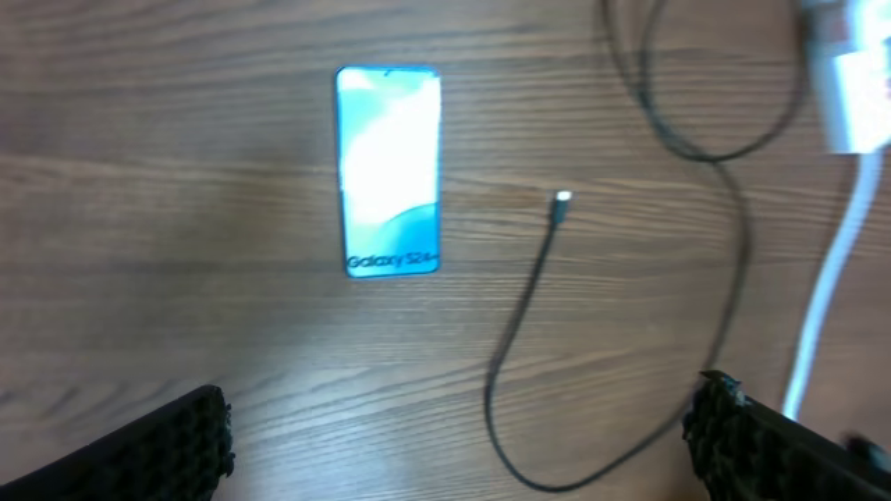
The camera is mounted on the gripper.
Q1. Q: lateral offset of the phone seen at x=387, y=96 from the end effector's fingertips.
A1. Left: 4.4 centimetres

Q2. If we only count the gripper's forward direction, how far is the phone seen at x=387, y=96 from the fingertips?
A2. 28.0 centimetres

